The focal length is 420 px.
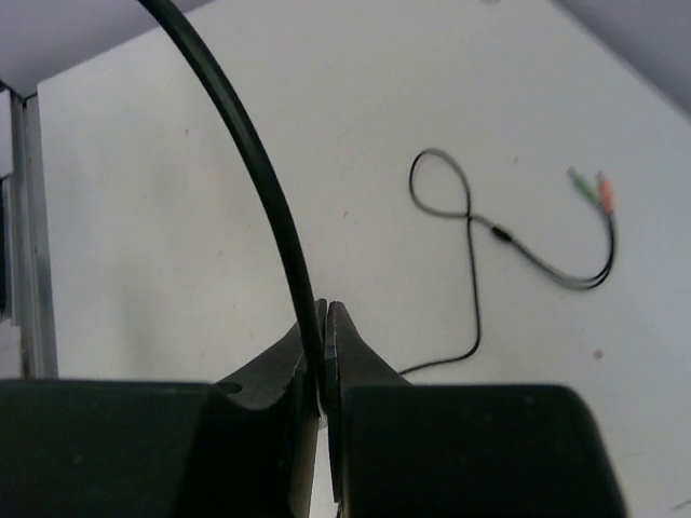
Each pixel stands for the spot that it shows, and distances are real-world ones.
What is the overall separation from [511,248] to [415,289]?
0.099 meters

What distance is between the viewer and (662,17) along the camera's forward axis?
41.8 centimetres

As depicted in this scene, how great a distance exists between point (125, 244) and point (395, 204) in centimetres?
31.9

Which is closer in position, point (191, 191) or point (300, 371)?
point (300, 371)

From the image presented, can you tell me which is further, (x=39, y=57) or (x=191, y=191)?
(x=39, y=57)

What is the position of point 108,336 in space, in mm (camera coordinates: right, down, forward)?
(-254, 76, 448)

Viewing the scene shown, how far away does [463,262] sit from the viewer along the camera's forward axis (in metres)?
0.405

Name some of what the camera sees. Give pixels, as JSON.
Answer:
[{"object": "thin cable", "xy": [243, 151]}]

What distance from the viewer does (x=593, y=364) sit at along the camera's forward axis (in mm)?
346

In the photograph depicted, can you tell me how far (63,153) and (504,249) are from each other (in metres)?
0.596

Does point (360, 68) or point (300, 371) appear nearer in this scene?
point (300, 371)

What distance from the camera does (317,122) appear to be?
1.693 feet

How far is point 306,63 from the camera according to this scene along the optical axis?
56.5 centimetres

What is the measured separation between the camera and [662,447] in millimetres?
313

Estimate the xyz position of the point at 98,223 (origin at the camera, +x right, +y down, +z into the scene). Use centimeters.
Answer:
(-30.5, -5.1, 51.8)

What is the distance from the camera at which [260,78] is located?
570 millimetres

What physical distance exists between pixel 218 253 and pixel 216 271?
22 mm

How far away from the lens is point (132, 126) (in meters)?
0.582
